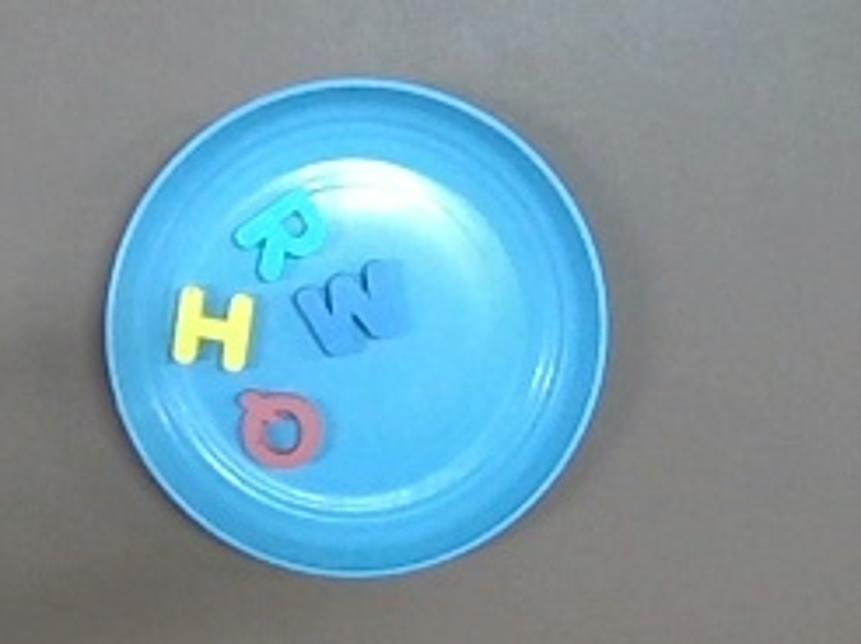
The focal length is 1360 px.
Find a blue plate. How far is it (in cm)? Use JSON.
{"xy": [519, 418], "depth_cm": 55.4}
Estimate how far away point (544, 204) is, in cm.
52.8
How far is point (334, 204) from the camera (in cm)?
53.6
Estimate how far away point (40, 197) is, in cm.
54.1
